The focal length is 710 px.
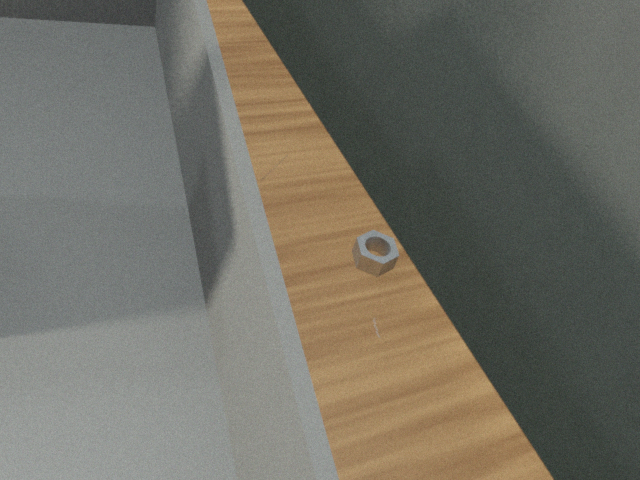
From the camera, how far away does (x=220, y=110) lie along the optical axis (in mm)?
218

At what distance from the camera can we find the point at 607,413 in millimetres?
447

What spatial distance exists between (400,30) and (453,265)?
0.637 ft

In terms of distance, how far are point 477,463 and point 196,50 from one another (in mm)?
172

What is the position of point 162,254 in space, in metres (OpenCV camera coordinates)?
(-0.059, 0.005, 0.266)

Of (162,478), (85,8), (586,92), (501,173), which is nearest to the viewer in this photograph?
(162,478)

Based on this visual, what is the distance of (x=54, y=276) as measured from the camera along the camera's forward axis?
0.249 meters

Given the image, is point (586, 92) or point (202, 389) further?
point (586, 92)

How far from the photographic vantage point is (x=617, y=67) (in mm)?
398

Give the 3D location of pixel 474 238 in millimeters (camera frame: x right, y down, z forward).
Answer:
(116, -1, 536)

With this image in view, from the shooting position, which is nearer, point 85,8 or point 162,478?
point 162,478

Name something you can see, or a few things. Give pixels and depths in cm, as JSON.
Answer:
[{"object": "nut", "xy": [378, 246], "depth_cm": 29.4}]

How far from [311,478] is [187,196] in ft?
0.536

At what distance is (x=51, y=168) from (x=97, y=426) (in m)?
0.116

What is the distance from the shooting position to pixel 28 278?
246mm

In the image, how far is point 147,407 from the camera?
0.730ft

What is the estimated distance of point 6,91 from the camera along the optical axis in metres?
0.309

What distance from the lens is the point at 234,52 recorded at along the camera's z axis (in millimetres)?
374
